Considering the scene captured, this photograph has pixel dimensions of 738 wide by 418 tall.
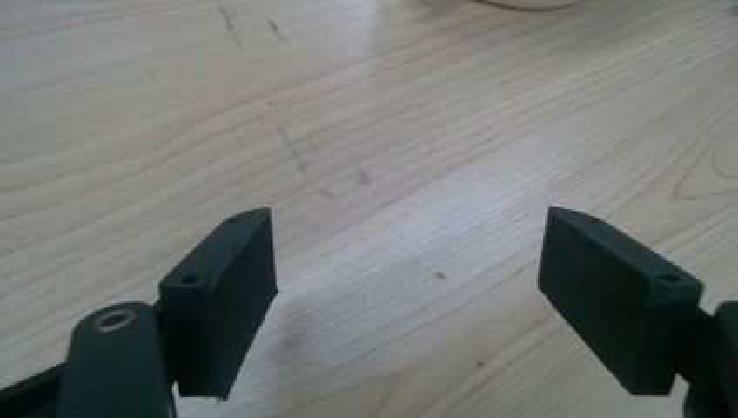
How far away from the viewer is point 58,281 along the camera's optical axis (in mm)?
126

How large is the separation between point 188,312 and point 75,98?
0.502ft

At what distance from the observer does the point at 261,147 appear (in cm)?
15.7

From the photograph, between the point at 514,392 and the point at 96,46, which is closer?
the point at 514,392

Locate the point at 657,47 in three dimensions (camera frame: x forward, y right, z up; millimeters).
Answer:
(206, 160, 88)

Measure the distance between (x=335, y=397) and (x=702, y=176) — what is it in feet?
0.595

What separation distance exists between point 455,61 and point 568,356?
14.1 cm

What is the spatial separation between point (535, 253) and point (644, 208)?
0.056 m

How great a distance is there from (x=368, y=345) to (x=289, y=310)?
29 millimetres

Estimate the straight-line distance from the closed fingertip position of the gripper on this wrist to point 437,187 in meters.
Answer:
0.048

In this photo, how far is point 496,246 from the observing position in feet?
0.470

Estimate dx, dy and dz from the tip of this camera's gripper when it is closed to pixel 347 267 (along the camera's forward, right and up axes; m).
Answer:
(0.023, -0.018, -0.015)

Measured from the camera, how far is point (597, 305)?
0.079 meters

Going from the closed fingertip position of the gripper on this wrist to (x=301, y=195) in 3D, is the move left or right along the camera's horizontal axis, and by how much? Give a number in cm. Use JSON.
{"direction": "left", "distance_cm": 3.6}

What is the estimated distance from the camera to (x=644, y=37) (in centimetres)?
21.0

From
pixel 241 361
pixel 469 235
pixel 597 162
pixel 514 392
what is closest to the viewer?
pixel 241 361

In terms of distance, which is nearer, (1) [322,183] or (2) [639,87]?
(1) [322,183]

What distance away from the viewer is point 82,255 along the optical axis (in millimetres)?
131

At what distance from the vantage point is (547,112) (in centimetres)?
17.8

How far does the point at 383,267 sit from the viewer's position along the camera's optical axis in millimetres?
136

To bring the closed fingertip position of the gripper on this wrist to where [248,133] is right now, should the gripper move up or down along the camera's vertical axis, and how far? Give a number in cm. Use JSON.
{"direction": "up", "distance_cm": 3.9}

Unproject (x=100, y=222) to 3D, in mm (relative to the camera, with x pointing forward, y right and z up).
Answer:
(137, -98, -5)

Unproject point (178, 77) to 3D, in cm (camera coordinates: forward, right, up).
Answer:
(17.2, -8.7, 6.0)

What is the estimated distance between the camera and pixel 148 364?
5.2cm

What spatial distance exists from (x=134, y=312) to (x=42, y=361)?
0.085 meters

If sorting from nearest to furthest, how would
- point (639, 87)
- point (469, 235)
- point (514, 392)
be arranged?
point (514, 392) < point (469, 235) < point (639, 87)
